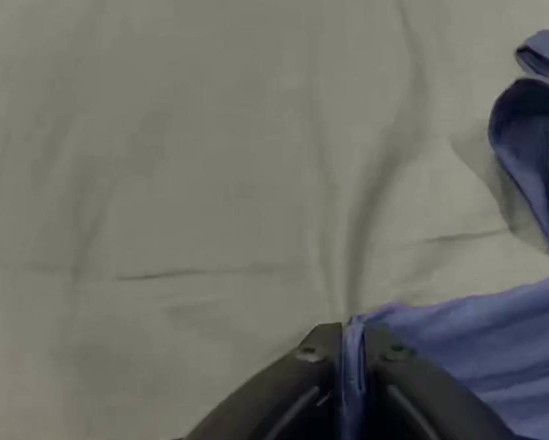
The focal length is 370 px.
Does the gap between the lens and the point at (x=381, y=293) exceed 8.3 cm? yes
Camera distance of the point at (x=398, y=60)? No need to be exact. ~15 cm
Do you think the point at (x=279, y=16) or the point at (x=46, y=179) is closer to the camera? the point at (x=46, y=179)
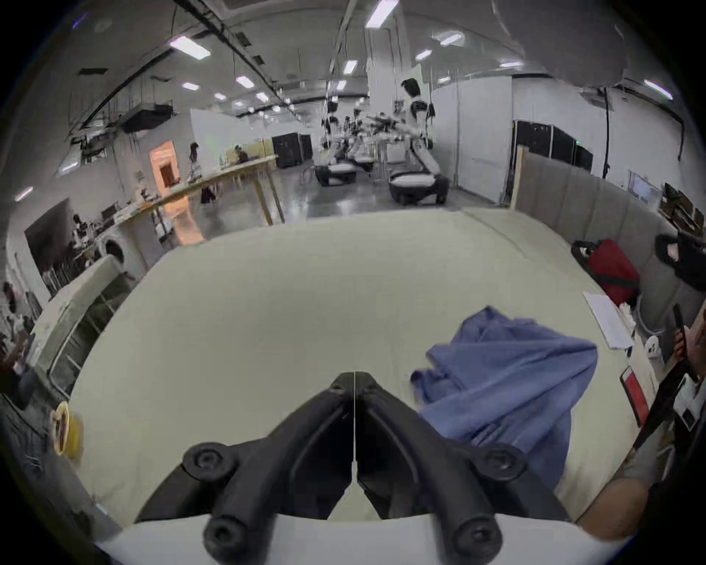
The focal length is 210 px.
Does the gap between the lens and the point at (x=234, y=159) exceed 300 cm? yes
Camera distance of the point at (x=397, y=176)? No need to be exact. ~229 cm
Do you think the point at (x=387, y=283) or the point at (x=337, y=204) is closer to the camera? the point at (x=387, y=283)
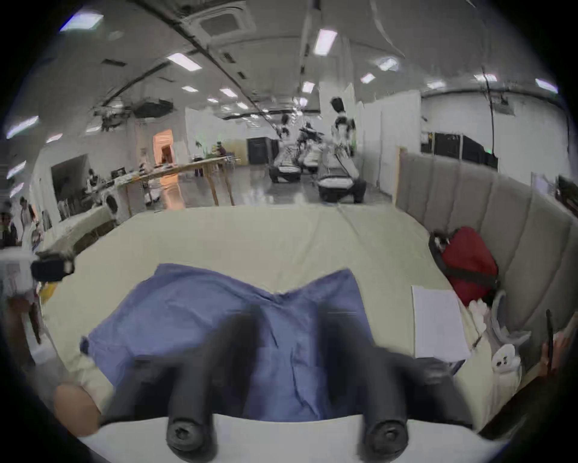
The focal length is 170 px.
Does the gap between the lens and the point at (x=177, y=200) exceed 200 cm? yes
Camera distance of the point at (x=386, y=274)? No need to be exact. ~45 cm
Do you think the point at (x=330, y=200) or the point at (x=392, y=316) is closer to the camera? the point at (x=392, y=316)
